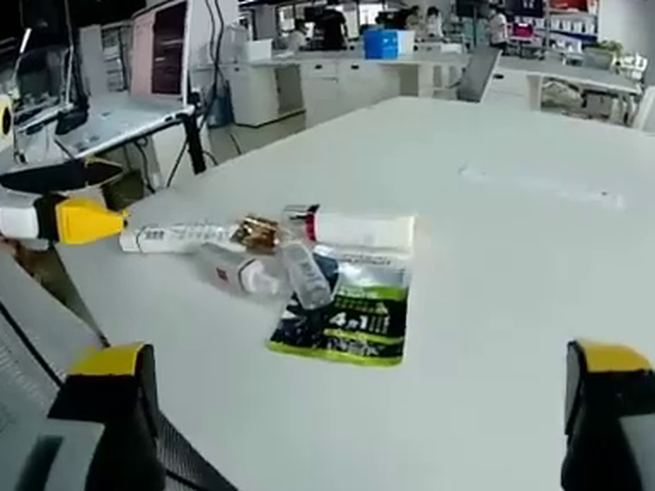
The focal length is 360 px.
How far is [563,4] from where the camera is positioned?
11.359ft

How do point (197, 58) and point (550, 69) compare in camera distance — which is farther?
point (197, 58)

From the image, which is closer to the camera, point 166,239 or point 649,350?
point 649,350

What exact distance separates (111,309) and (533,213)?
553mm

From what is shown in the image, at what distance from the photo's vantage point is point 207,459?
0.710 feet

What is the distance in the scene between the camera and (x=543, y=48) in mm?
3723

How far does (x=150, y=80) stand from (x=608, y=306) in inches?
36.06

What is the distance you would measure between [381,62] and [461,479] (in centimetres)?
283.3

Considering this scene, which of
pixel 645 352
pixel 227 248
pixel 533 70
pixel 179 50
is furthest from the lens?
pixel 533 70

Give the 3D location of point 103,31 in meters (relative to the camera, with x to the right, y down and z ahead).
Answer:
(-3.446, -2.930, 3.839)

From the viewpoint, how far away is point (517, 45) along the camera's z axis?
3.835 meters

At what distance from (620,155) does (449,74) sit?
267.7 centimetres

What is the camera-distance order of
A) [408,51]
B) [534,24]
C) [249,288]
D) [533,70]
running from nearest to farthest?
[249,288], [533,70], [408,51], [534,24]

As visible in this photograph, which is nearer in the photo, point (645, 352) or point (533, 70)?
point (645, 352)

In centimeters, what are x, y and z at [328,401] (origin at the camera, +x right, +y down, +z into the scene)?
(-0.2, 12.0, 25.7)

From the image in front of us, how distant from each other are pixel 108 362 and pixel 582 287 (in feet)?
1.297

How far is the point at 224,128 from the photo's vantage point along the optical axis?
384.6 cm

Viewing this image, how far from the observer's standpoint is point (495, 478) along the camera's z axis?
18.0 cm

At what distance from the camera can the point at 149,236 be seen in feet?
1.445

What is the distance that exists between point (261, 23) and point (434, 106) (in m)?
4.938

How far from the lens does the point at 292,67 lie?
3.656 metres

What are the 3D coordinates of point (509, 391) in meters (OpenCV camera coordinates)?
(0.134, 0.118, 0.236)

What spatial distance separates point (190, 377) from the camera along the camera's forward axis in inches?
11.11
